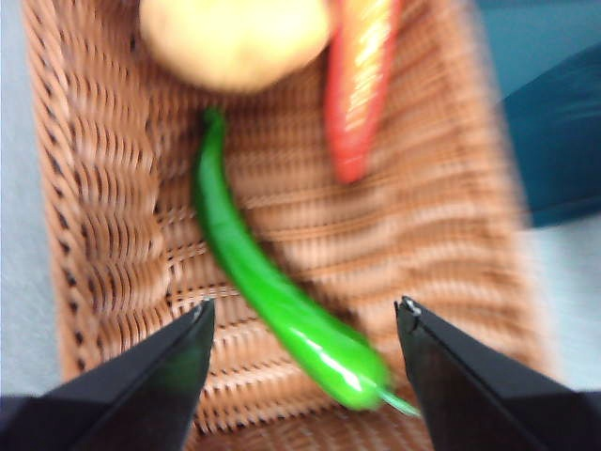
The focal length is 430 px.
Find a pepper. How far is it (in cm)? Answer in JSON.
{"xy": [273, 292], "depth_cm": 19.7}
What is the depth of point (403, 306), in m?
0.127
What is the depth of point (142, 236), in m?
0.199
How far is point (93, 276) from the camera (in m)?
0.165
